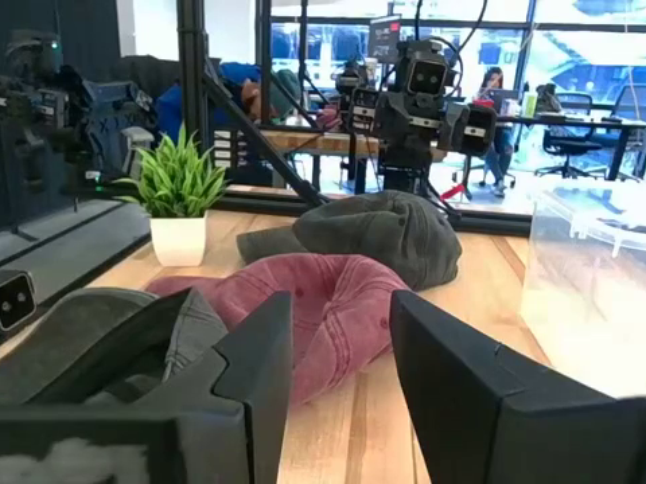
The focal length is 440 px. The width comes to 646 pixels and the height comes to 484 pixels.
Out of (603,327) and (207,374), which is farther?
(603,327)

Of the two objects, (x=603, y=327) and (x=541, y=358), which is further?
(x=541, y=358)

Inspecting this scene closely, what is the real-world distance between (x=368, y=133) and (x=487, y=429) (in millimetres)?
556

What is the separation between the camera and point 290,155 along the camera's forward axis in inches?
73.06

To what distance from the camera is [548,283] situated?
0.41m

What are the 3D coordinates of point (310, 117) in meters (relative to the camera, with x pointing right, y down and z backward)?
(-0.061, -0.580, -2.033)

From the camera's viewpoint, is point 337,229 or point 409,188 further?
point 409,188

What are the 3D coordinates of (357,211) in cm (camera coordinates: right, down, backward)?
(4.4, -4.0, -57.2)

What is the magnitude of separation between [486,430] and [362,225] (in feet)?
1.49

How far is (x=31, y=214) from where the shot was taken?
294.0cm

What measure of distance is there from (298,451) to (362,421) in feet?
0.19

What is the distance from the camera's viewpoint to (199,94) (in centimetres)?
73.4

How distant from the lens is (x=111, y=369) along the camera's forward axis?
1.041 feet

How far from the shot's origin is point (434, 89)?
585 millimetres

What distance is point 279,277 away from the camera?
43.6 cm

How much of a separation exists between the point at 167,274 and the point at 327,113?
5.070 ft

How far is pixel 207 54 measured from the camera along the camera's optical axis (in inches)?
28.90

